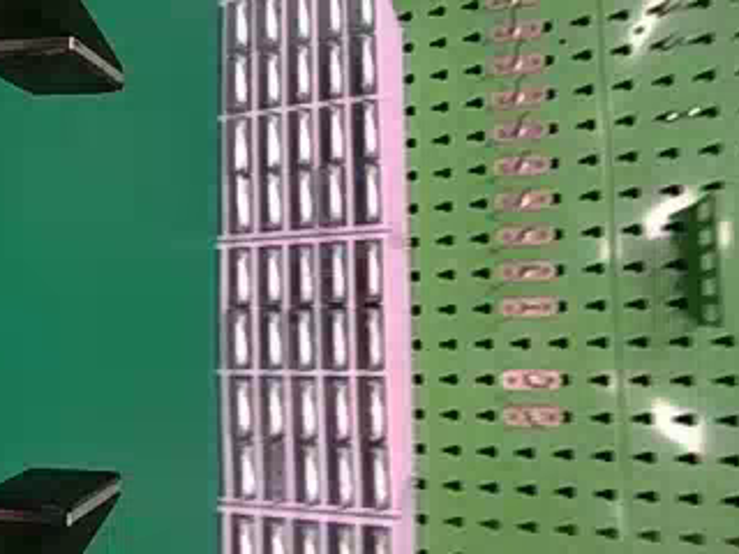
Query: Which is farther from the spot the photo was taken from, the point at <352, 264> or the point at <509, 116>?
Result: The point at <509, 116>
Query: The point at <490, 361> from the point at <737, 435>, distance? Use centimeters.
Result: Approx. 31.1 cm
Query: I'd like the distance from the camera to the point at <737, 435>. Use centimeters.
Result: Approx. 61.4 cm
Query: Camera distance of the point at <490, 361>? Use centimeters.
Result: Approx. 69.5 cm
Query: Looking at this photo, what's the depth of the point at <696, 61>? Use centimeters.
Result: Approx. 65.9 cm
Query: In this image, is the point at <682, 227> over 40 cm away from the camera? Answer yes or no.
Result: Yes
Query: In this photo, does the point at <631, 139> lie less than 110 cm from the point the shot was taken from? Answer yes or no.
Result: Yes
